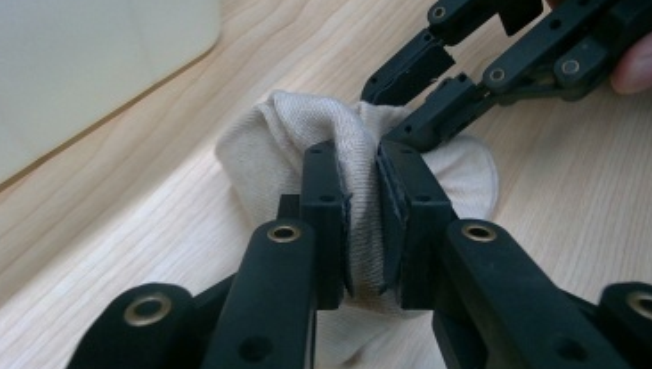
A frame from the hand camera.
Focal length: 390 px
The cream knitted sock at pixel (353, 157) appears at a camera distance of 9.5 cm.
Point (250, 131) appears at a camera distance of 12.1 cm.
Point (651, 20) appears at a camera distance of 11.4 cm.
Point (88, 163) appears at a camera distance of 16.0 cm.
